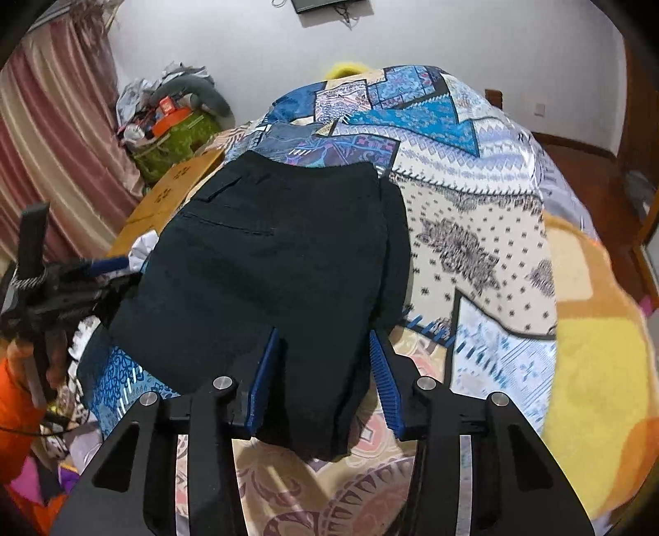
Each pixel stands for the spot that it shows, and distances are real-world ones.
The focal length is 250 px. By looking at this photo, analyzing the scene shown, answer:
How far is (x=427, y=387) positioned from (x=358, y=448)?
2.30 inches

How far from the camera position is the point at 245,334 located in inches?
5.12

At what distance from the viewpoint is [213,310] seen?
143 mm

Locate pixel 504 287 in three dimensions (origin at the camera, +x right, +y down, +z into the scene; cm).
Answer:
(18.6, 1.4, 21.2)

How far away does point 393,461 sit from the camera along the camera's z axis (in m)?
0.092

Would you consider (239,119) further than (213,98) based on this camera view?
Yes

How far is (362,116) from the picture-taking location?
41.4 centimetres

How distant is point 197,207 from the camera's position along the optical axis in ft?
0.685

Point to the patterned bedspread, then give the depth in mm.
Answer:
[473, 198], 302 mm

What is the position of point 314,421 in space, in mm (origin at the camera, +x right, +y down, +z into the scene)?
(-4, 64, 97)

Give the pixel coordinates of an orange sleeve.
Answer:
(16,391)

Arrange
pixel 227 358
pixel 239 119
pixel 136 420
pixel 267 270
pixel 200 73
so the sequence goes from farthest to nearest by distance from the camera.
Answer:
pixel 239 119
pixel 200 73
pixel 267 270
pixel 227 358
pixel 136 420

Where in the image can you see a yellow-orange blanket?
(596, 350)

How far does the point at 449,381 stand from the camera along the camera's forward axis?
5.24 inches

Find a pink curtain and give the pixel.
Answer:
(50, 143)

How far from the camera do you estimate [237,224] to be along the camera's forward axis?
19.0 cm

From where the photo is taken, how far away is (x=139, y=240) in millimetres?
536

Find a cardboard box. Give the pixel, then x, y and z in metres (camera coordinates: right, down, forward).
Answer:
(173, 189), at (-0.515, -0.290, 0.737)

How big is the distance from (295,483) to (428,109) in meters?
0.687

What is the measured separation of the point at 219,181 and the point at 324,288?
0.175 m

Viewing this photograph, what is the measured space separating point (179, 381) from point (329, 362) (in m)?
0.083

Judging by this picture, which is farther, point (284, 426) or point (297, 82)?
point (297, 82)
